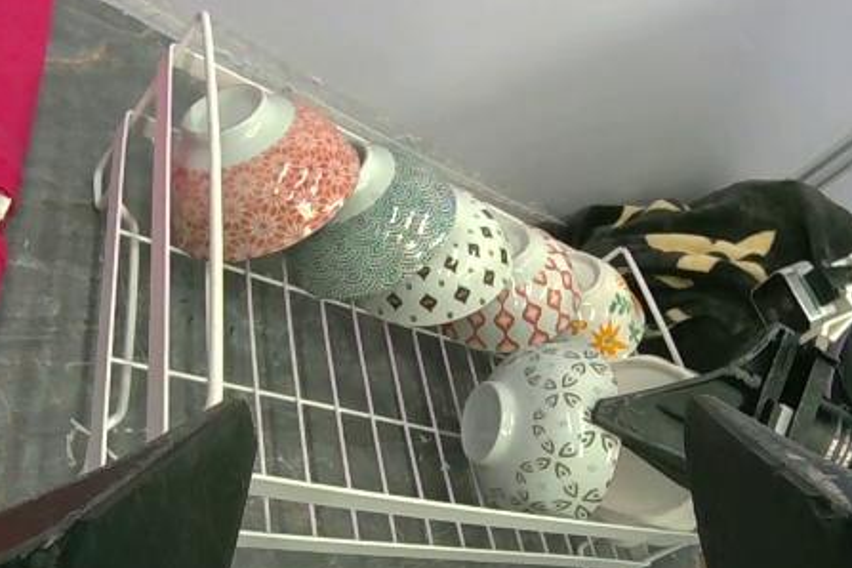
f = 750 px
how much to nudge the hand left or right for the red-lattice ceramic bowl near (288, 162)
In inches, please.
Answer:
left by 3.6
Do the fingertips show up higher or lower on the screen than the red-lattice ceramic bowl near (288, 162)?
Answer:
lower
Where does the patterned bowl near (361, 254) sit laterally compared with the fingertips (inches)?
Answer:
left by 2.4
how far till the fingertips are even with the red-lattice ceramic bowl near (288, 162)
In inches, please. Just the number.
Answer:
8.9
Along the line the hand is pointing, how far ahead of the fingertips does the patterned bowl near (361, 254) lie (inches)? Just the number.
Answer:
8.8
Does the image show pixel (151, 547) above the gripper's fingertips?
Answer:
no
